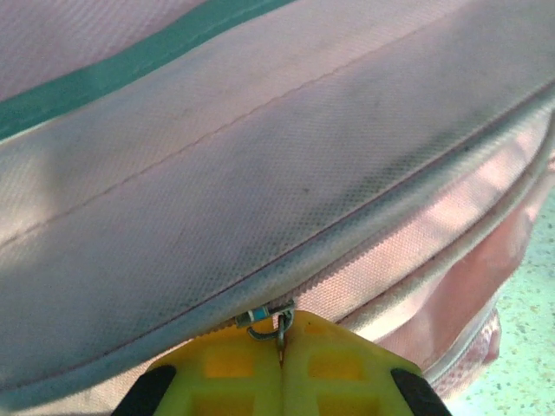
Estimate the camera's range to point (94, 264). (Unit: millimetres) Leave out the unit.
88
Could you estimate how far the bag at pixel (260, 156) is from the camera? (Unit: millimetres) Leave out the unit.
94
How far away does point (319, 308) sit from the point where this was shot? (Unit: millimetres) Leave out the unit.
99
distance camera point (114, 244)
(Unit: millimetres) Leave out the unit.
89
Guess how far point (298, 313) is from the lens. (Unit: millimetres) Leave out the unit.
87
